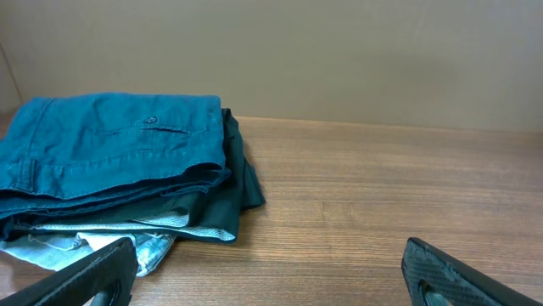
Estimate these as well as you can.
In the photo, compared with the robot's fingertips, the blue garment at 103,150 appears higher.
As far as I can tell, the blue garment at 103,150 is 29.8 cm from the camera.
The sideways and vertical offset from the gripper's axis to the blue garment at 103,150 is 18.4 cm left and 5.5 cm down.
